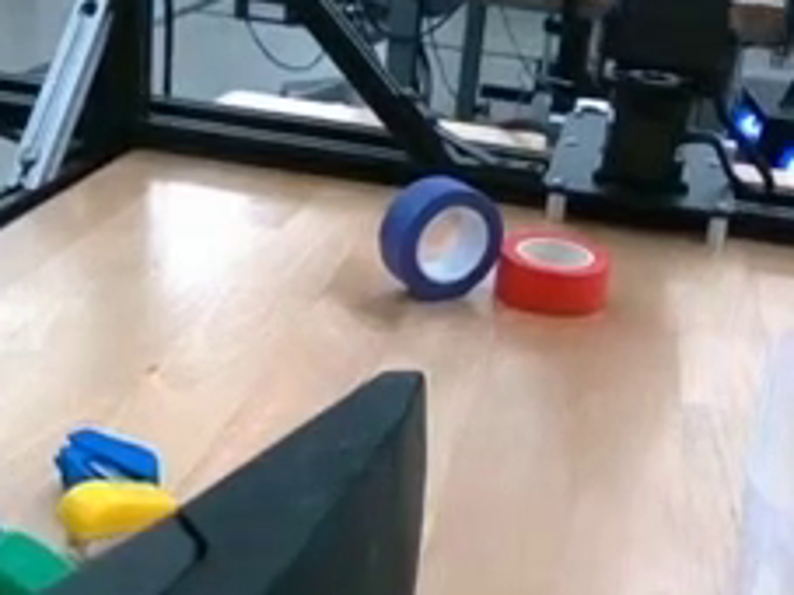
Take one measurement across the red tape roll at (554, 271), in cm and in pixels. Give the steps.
Real size ≈ 6.0 cm
Opposite edges: (498, 273), (610, 273)
Apparent size = 610 − 498 = 112 px
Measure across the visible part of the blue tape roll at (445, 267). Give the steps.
Real size ≈ 6.2 cm
Opposite edges: (397, 196), (481, 281)
Apparent size = √((481 − 397)² + (281 − 196)²) = 120 px
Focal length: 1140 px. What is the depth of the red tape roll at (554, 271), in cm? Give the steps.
Distance = focal length × real size ÷ apparent size = 1140 × 6.0 ÷ 112 = 61.1 cm
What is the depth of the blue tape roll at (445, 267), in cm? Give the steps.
Distance = focal length × real size ÷ apparent size = 1140 × 6.2 ÷ 120 = 58.9 cm
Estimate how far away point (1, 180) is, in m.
0.659
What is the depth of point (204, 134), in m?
0.776
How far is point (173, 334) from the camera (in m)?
0.525
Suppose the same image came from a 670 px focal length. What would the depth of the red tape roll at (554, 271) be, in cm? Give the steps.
Distance = focal length × real size ÷ apparent size = 670 × 6.0 ÷ 112 = 35.9 cm
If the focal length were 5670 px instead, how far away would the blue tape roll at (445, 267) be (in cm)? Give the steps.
Distance = focal length × real size ÷ apparent size = 5670 × 6.2 ÷ 120 = 292.9 cm
